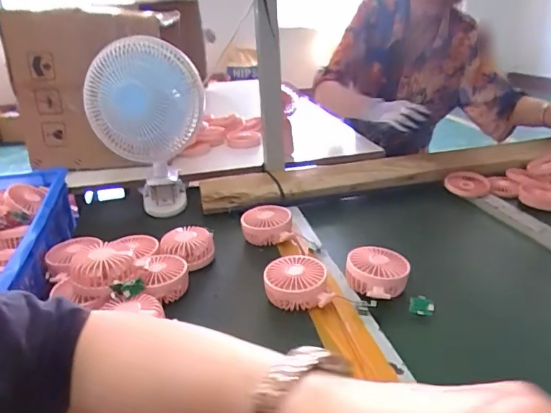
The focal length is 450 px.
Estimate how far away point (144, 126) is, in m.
0.814
